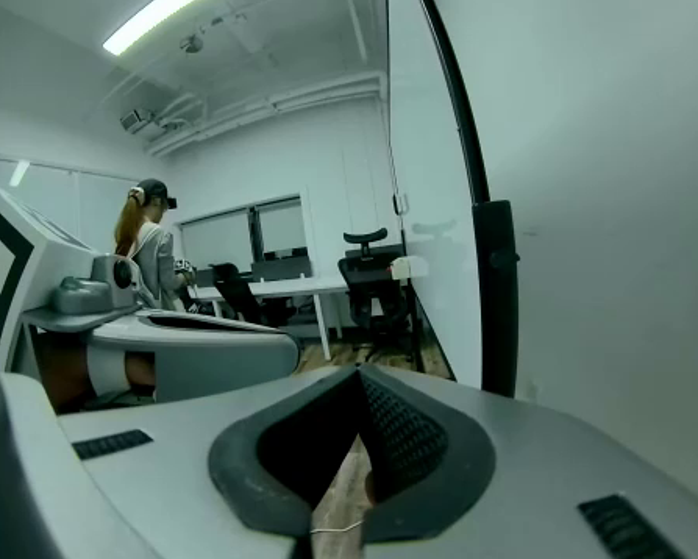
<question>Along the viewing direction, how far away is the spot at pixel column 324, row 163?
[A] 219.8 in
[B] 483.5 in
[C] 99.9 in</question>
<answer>C</answer>
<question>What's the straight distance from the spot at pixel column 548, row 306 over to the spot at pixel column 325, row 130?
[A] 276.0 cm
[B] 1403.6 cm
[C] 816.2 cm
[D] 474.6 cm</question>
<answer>A</answer>
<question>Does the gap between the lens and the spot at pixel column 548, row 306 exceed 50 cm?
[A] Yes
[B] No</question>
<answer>A</answer>
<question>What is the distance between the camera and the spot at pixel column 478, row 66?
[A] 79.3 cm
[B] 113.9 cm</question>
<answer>A</answer>
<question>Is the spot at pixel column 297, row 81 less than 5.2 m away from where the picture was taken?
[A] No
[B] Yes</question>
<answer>B</answer>
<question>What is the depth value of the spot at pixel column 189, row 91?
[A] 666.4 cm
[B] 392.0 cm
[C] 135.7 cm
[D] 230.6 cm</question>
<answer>D</answer>
